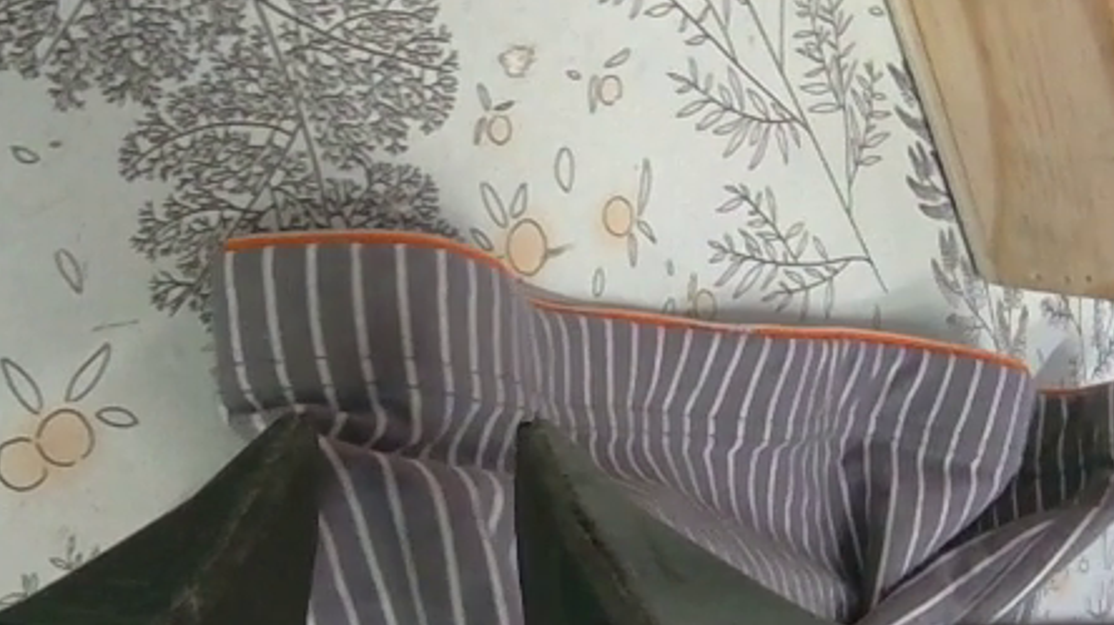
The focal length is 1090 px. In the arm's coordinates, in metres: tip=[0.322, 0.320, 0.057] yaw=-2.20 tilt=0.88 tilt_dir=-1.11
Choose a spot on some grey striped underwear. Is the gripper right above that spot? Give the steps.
Grey striped underwear: pixel (864, 460)
Where the gripper would land: (336, 404)
Offset right in the image ≈ 0.156 m
Offset up in the image ≈ -0.035 m
Image right, in the arm's axes = (cos(yaw), sin(yaw)) = (cos(-2.20), sin(-2.20)) = (-0.589, -0.808)
Image up, in the arm's axes = (-sin(yaw), cos(yaw)) = (0.808, -0.589)
Move = offset right × image right + offset up × image up = 0.156 × (-0.589, -0.808) + (-0.035) × (0.808, -0.589) = (-0.120, -0.105) m
Target = tip + move = (0.322, 0.320) + (-0.120, -0.105) = (0.202, 0.215) m
Length of the move = √((-0.120)² + (-0.105)²) = 0.159 m
Lined up (within 0.02 m)? 0.159 ≥ 0.02, so no
